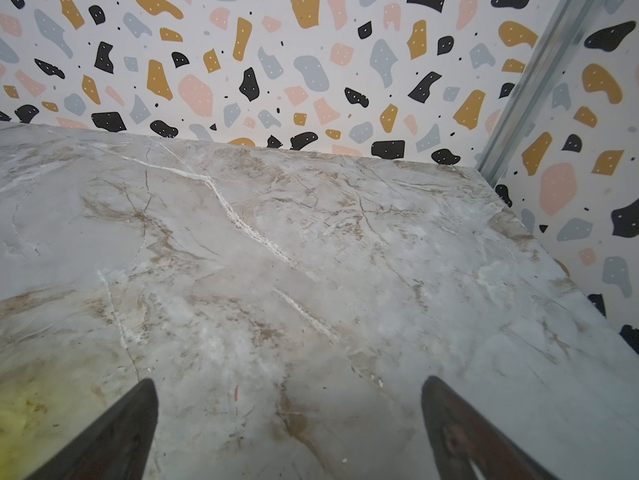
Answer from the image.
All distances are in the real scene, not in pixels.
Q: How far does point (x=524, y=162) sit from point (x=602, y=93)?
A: 108 mm
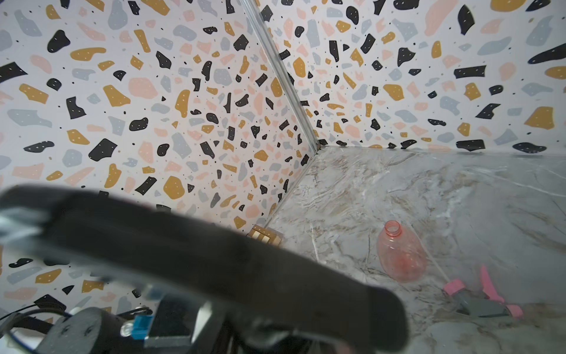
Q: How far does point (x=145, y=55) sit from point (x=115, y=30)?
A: 70 mm
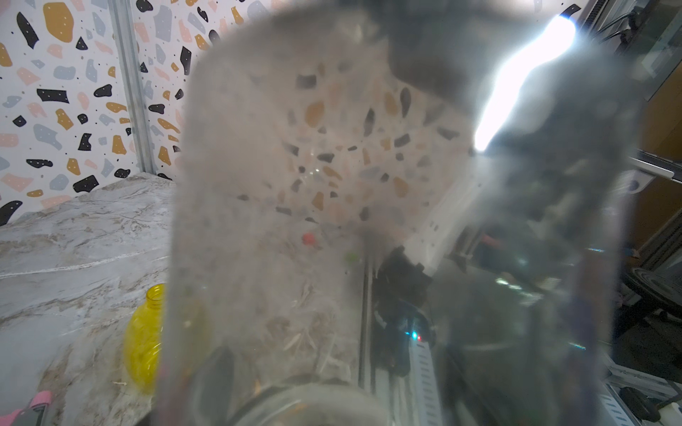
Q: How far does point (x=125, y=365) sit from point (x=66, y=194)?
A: 525 mm
